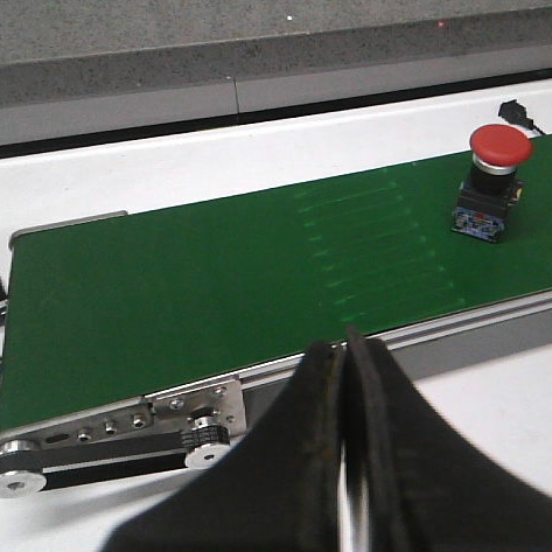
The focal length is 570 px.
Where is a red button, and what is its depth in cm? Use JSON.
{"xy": [500, 144], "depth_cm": 35.4}
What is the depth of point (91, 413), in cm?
31.0
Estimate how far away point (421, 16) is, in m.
0.570
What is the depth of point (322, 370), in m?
0.104
